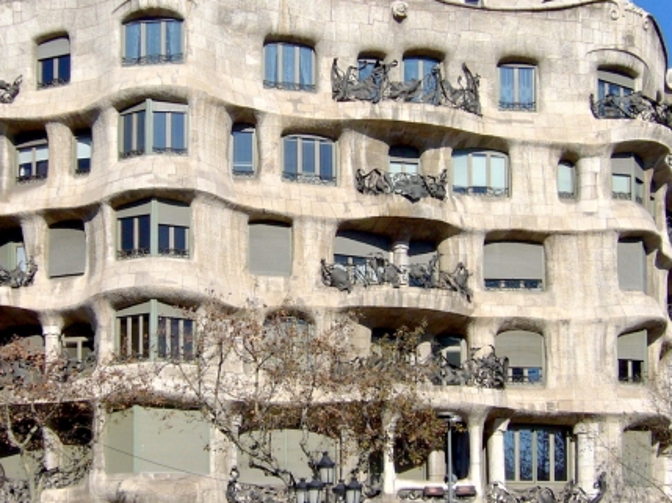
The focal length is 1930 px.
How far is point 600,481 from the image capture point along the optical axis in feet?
195

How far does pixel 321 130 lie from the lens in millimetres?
59545

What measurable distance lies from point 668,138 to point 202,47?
15.6 meters

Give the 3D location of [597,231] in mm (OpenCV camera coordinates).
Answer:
(8190, -639, 60581)

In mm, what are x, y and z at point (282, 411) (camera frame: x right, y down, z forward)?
(-1432, 4292, 52028)

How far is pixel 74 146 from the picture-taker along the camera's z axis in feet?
192

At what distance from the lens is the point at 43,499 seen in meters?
56.1

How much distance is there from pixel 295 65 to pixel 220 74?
10.3 feet

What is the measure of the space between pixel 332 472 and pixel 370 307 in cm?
512

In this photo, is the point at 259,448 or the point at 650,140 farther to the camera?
the point at 650,140

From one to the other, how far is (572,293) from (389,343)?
25.8 feet

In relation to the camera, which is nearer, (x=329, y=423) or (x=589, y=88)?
(x=329, y=423)

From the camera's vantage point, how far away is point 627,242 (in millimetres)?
61542

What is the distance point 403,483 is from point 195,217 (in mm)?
10398

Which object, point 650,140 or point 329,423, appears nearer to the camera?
point 329,423

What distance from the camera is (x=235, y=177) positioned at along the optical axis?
58.0 meters

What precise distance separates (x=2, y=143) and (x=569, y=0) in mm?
18547

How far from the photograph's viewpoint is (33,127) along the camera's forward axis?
194 ft

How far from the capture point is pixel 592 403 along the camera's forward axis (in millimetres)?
59753

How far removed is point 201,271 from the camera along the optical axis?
5549 centimetres

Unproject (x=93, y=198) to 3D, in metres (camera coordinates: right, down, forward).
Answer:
(-7.12, -1.56, 56.55)
